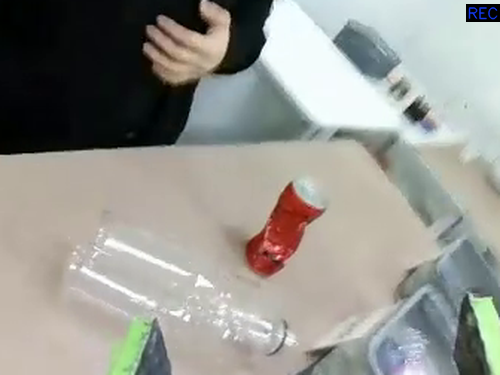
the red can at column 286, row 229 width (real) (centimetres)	4.7
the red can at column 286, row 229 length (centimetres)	12.6
